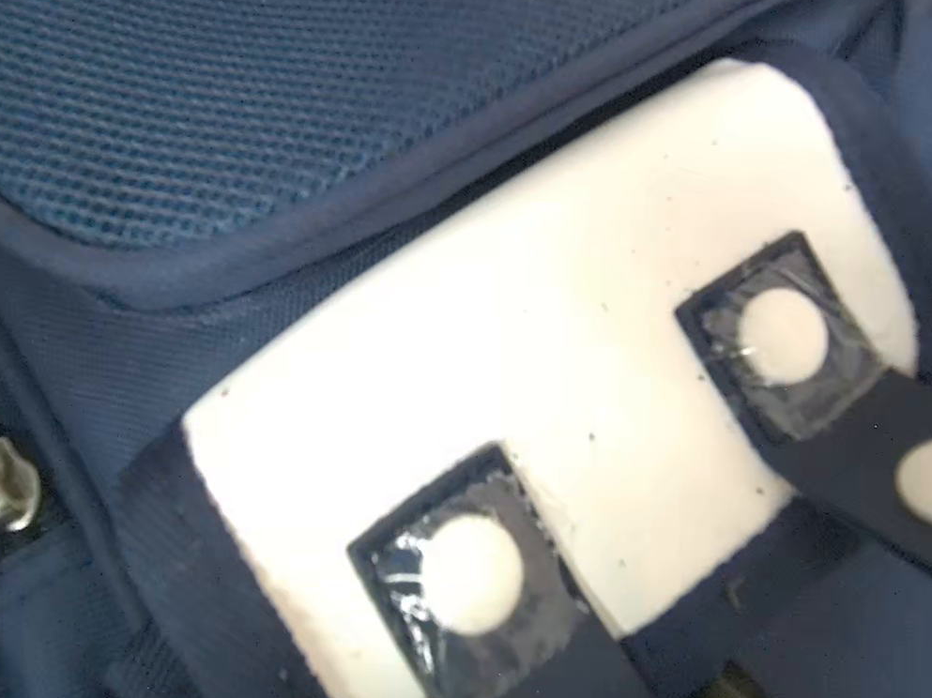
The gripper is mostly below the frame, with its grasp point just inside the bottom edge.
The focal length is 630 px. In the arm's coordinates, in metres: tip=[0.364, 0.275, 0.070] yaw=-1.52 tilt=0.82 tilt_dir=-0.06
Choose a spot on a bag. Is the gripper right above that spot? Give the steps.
Bag: pixel (485, 263)
Spot straight below the gripper: (420, 687)
Gap right in the image ≈ 0.007 m
Gap up in the image ≈ 0.052 m
Image right, in the arm's axes = (cos(yaw), sin(yaw)) = (cos(-1.52), sin(-1.52)) = (0.051, -0.999)
Image up, in the arm's axes = (-sin(yaw), cos(yaw)) = (0.999, 0.051)
Move = gap right · image right + gap up · image up = 0.007 · (0.051, -0.999) + 0.052 · (0.999, 0.051) = (0.052, -0.004) m
Goal = tip + move = (0.364, 0.275) + (0.052, -0.004) = (0.416, 0.271) m
Length of the move = √(0.052² + (-0.004)²) = 0.052 m
Lined up (within 0.02 m)? 0.052 ≥ 0.02, so no
